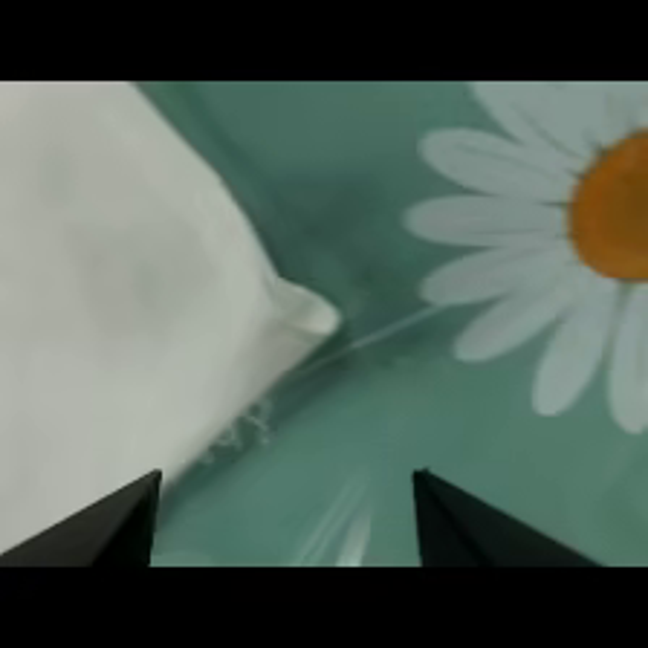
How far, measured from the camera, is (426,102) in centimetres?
17.9

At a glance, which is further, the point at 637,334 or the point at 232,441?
the point at 232,441

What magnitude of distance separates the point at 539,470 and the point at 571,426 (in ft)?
0.06

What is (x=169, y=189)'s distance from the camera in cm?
22.6

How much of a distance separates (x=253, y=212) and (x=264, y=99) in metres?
0.04

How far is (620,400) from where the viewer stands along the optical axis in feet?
0.61

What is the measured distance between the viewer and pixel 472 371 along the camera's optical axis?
0.666 feet

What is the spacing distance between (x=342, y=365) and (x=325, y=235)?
44 millimetres

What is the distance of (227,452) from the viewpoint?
261 millimetres

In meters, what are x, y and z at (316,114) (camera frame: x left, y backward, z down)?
(-0.010, -0.194, -0.072)

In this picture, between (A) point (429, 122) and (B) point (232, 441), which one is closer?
(A) point (429, 122)

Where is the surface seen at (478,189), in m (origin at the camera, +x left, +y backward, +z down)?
(-0.054, -0.182, -0.047)

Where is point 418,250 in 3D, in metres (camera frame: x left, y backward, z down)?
(-0.040, -0.196, -0.032)

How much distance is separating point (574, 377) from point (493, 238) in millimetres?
46

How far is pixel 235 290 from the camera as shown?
230 millimetres

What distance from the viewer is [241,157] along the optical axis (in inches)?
8.27

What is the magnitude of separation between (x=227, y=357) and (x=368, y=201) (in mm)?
80

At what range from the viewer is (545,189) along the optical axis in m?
0.17

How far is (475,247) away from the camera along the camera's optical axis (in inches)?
7.40

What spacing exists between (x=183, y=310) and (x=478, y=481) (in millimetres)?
119
